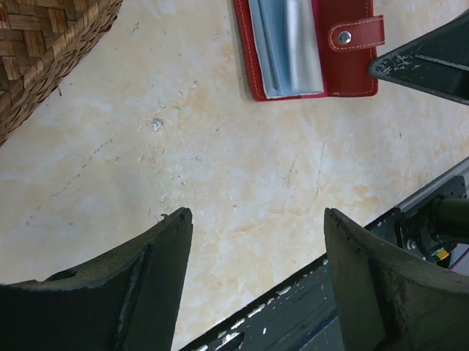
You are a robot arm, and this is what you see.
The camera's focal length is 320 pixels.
depth from camera, the card holder at (305, 63) vs the woven basket at (15, 42): farther
If the woven basket at (15, 42) were picked up and set down at the card holder at (305, 63), it would have traveled across the image to the right.
